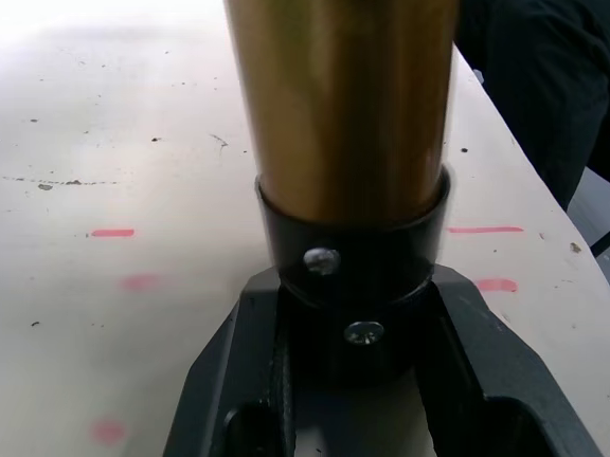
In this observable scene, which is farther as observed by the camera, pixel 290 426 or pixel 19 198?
pixel 19 198

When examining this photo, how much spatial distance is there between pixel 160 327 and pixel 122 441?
0.076 ft

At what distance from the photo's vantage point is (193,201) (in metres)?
0.119

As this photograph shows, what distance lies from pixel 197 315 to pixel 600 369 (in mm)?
88

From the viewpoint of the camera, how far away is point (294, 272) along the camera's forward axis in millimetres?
66

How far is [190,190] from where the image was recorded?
122mm

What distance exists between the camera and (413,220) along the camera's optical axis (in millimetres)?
60

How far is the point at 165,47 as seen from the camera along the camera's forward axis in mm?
175

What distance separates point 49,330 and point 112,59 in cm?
11.9

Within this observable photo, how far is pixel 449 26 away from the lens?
51 millimetres

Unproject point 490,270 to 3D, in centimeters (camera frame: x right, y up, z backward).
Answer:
(4.8, -1.1, -10.7)

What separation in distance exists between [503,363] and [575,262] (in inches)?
2.57

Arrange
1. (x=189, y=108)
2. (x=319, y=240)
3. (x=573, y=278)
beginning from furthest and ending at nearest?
(x=189, y=108)
(x=573, y=278)
(x=319, y=240)

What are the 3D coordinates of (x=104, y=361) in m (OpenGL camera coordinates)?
(-0.041, -0.027, -0.085)

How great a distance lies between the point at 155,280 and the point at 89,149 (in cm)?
5.9

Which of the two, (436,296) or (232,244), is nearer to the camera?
(436,296)

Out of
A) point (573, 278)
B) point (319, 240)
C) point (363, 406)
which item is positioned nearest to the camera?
point (319, 240)

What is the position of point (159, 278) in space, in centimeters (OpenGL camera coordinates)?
(-3.5, -1.2, -10.0)

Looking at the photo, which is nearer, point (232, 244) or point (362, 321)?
point (362, 321)

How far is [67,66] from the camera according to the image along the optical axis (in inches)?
6.37

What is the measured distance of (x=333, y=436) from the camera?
78mm

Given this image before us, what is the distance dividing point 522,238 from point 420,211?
2.76 inches

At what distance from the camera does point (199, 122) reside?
145 mm
